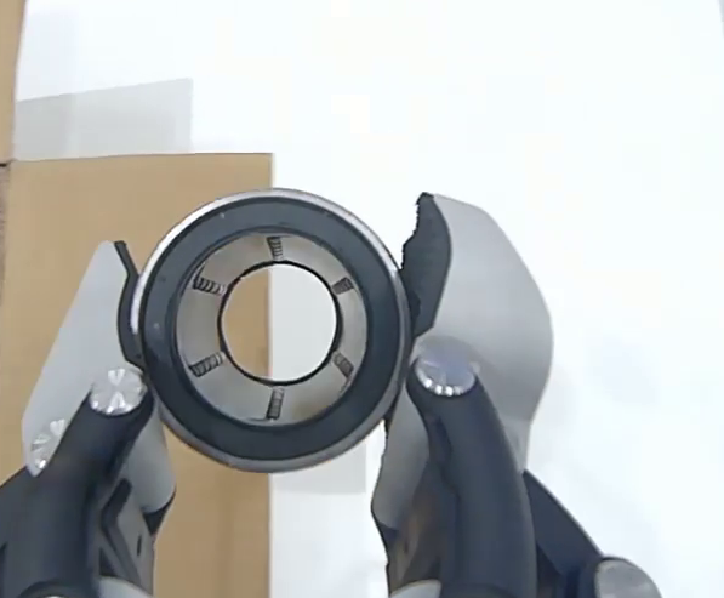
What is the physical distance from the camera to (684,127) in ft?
1.133

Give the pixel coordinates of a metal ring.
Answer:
[275,330]

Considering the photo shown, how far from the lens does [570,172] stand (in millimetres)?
355

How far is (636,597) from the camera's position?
76 millimetres

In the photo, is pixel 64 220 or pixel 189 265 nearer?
pixel 189 265

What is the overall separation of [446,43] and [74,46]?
290 mm

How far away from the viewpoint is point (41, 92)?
42.0 centimetres

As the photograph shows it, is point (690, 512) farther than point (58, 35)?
No

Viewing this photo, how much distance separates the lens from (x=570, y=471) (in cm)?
35.0

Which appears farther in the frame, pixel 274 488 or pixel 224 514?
pixel 274 488

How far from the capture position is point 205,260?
9.9cm

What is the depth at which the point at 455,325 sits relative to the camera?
86mm

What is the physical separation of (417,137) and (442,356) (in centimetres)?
30.9

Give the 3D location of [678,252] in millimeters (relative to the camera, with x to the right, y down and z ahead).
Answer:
(179, -26, 345)

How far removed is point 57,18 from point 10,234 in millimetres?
290

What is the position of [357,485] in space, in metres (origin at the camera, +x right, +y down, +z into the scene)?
(-0.006, 0.115, 0.368)

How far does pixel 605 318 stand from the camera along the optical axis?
350 mm

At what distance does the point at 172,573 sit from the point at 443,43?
1.095 ft
